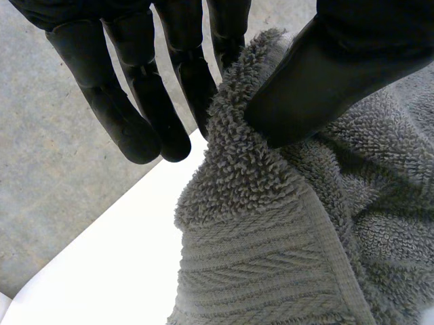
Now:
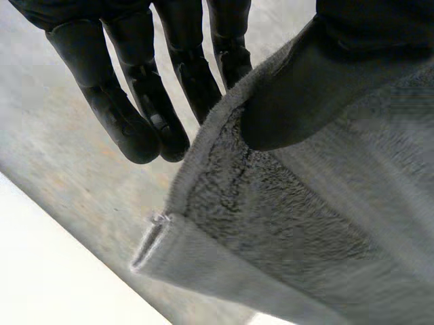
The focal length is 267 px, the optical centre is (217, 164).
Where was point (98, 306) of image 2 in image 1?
out of view
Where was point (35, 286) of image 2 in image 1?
out of view
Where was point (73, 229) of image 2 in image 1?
out of view
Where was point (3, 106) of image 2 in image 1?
out of view
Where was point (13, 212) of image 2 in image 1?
out of view
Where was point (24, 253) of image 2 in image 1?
out of view
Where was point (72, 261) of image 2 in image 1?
out of view
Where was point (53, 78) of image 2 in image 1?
out of view
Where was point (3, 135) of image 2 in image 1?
out of view
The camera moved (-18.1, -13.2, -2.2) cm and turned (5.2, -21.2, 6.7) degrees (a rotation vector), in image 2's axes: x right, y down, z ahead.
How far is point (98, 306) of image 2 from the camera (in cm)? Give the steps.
In image 1: out of view, so can't triangulate
Depth by eye ≈ 65.9 cm
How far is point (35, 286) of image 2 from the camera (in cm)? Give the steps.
In image 1: out of view, so can't triangulate
Depth by eye ≈ 63.0 cm
